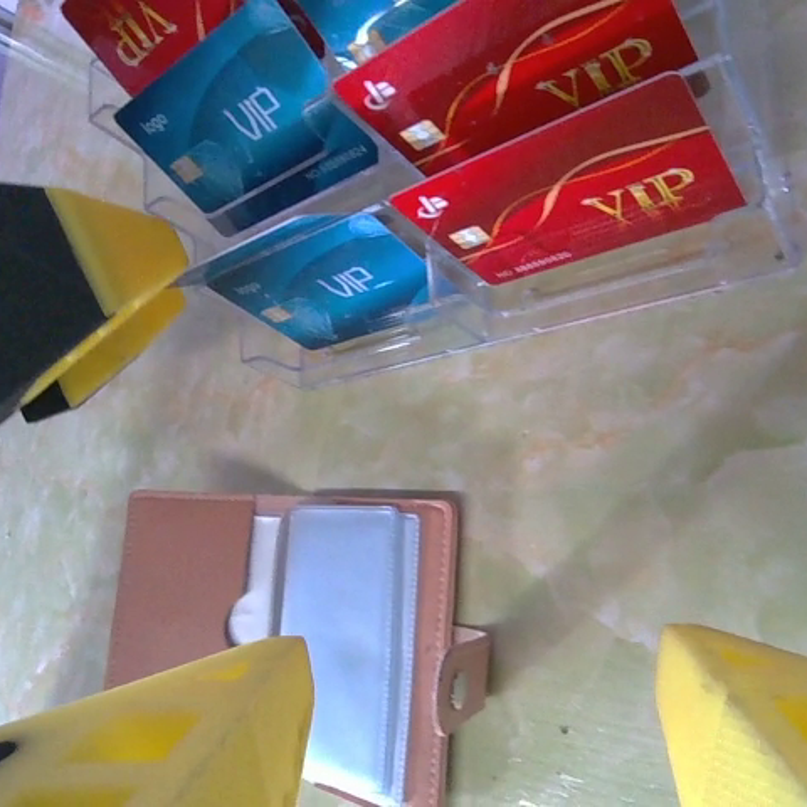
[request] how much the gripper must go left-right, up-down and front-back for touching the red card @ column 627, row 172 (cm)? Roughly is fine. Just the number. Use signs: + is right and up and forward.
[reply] (4, 6, 11)
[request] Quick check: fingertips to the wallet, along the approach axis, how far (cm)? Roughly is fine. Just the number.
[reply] 16
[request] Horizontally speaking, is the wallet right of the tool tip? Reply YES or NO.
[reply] NO
